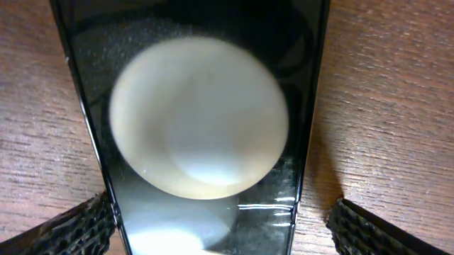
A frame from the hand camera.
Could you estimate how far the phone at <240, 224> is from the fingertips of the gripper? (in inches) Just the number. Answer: 0.3
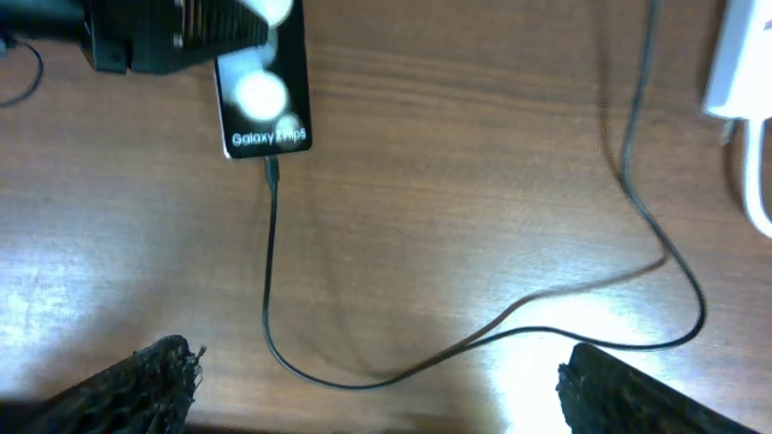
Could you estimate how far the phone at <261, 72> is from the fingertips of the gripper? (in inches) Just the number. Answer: 10.3
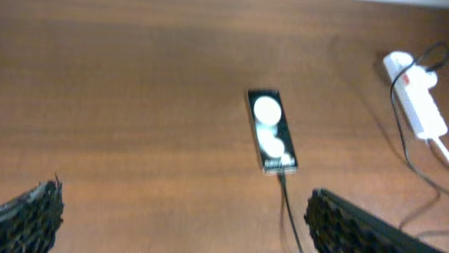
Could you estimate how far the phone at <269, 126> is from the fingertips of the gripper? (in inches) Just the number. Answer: 17.4
